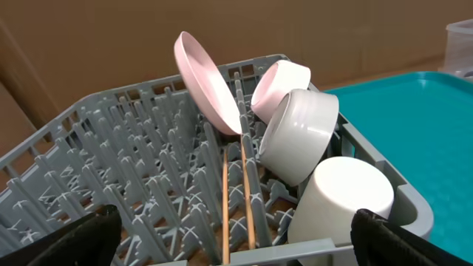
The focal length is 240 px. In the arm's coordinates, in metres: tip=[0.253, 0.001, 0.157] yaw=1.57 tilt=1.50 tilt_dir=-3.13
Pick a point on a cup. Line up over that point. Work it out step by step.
Cup: at (344, 196)
Spot straight below the gripper: below the picture
Offset right in the picture ≈ 0.066 m
Offset up in the picture ≈ 0.058 m
Picture right, in the arm's axes = (cos(yaw), sin(yaw)) = (cos(1.57), sin(1.57)) = (0.001, 1.000)
Picture up, in the arm's axes = (-sin(yaw), cos(yaw)) = (-1.000, 0.001)
Move = offset right × picture right + offset up × picture up = 0.066 × (0.001, 1.000) + 0.058 × (-1.000, 0.001) = (-0.058, 0.066) m
Target = tip + move = (0.253, 0.001) + (-0.058, 0.066) = (0.195, 0.067) m
Length of the move = √((-0.058)² + 0.066²) = 0.088 m
Already lined up (within 0.02 m)? 0.088 ≥ 0.02, so no
